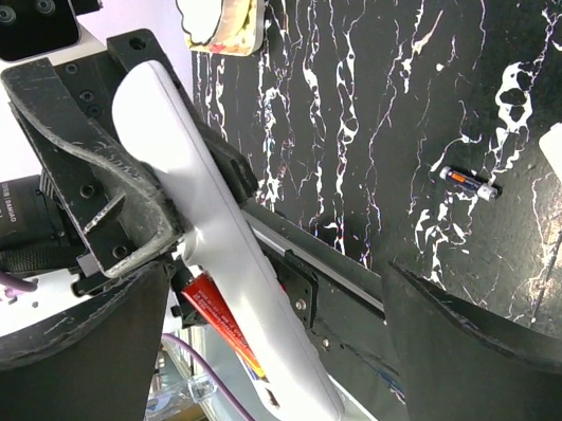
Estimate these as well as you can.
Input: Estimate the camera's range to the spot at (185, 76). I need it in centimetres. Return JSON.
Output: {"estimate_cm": 70.2}
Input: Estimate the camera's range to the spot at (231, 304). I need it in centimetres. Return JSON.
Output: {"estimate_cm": 14.0}
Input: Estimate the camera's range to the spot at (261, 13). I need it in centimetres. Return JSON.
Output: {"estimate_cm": 48.4}
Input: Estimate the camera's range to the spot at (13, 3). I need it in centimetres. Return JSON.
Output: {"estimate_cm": 18.8}
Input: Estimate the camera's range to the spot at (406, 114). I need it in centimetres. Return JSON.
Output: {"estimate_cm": 34.4}
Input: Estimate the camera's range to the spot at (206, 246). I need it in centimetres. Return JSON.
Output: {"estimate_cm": 13.8}
